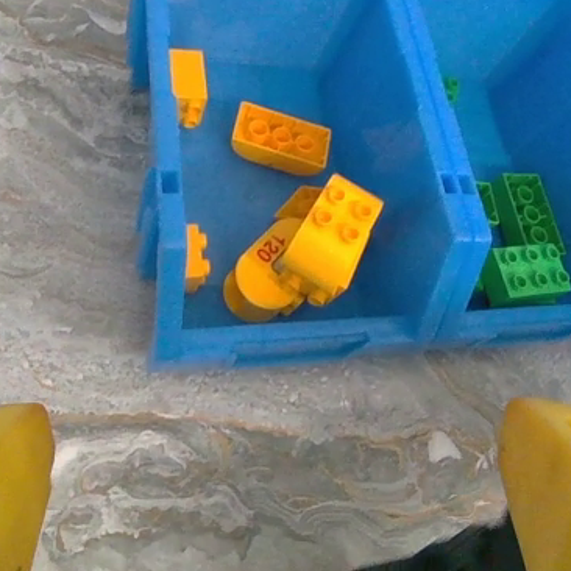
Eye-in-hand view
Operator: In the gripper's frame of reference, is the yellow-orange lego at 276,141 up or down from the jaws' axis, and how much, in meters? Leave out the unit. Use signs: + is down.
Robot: 0.064
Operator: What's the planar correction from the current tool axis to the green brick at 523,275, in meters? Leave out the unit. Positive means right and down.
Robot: [0.151, 0.124]
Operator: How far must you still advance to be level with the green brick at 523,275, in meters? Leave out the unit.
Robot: 0.246
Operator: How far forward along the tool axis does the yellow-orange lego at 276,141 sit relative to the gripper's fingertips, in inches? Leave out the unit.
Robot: 12.3
